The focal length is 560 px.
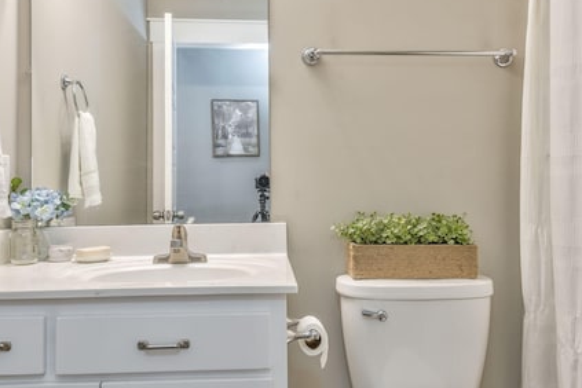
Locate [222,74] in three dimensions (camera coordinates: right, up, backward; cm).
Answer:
(-22, 39, -180)

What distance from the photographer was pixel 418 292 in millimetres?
1594

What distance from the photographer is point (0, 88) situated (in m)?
1.68

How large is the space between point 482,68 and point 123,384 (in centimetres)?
143

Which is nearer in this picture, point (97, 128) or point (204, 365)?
point (204, 365)

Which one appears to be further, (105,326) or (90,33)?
(90,33)

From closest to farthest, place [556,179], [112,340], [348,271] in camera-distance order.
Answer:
[112,340]
[556,179]
[348,271]

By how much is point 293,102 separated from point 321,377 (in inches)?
35.3

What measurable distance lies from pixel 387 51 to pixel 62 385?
133 centimetres

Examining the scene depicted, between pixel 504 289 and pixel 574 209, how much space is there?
1.67ft

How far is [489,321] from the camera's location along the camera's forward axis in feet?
5.60

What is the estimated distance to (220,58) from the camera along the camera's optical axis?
1796 mm

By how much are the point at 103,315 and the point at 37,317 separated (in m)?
0.14

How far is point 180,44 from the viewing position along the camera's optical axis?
1.79m

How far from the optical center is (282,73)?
182cm

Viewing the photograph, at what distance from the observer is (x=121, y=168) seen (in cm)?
181

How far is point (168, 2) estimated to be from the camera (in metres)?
1.79

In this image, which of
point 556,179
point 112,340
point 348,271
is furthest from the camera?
point 348,271

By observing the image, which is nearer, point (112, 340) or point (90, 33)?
point (112, 340)

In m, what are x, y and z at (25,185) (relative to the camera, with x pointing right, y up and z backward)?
(-0.84, 0.03, -1.79)

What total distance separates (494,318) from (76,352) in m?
1.30

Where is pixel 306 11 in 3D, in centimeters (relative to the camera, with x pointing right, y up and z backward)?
(5, 60, -181)

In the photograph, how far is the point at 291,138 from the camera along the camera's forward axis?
5.99 feet
